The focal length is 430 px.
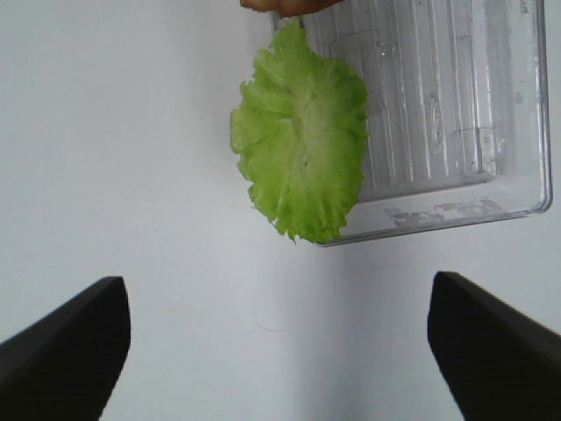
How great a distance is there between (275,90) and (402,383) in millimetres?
233

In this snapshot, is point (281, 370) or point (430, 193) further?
point (281, 370)

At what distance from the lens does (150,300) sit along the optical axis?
12.05 inches

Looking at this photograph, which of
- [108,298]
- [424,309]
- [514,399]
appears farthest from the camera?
[424,309]

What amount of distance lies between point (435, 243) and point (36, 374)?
0.261 meters

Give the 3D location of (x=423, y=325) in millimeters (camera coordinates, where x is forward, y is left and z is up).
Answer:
(305, -101, -94)

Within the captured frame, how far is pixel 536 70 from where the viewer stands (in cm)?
23.6

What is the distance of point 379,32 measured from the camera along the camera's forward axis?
264 mm

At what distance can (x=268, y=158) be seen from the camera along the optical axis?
207 millimetres

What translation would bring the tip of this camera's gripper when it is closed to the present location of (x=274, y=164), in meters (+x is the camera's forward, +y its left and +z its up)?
(0.089, 0.002, 0.045)

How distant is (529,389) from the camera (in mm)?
79

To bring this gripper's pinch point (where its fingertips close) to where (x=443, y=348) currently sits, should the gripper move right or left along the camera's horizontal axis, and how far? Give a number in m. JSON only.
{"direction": "right", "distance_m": 0.043}

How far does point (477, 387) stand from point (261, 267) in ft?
0.687

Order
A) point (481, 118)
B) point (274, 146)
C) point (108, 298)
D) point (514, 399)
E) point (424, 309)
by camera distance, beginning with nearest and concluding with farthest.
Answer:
point (514, 399), point (108, 298), point (274, 146), point (481, 118), point (424, 309)

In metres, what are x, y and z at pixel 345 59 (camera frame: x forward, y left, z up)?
(0.267, -0.041, 0.081)

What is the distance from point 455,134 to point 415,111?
0.030 meters

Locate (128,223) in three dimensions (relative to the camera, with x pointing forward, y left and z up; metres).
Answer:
(0.294, 0.102, -0.022)

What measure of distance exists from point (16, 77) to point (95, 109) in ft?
0.171

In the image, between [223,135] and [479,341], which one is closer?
[479,341]

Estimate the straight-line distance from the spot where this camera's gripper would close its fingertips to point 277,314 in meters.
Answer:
0.193

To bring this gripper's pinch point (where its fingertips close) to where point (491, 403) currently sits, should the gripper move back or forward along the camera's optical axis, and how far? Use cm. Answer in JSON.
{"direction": "back", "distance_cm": 2.9}

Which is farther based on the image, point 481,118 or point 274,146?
point 481,118

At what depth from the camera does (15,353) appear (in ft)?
0.262

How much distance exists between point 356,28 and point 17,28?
20.7cm

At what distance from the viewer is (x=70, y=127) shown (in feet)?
0.921

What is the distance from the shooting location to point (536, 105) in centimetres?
25.8

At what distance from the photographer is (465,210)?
0.820ft
